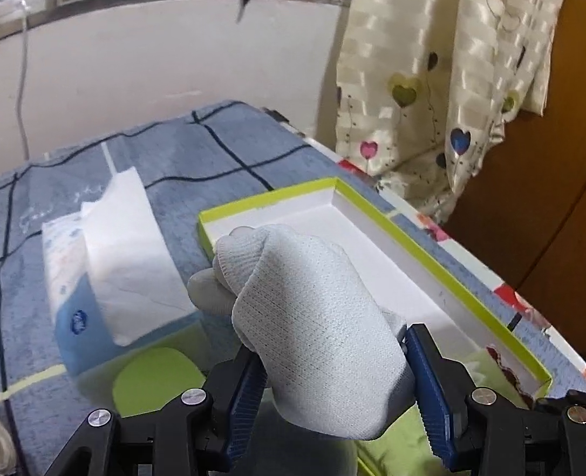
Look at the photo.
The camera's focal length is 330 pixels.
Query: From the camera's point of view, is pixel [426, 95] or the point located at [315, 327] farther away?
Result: pixel [426, 95]
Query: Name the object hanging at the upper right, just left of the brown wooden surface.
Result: A curtain with a heart pattern
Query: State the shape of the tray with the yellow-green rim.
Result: The tray is rectangular.
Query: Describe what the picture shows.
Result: A black gripper holds a bunched white cloth over a white tray with a yellow-green rim, on a surface covered with dark blue patterned fabric, with a heart-print curtain behind.
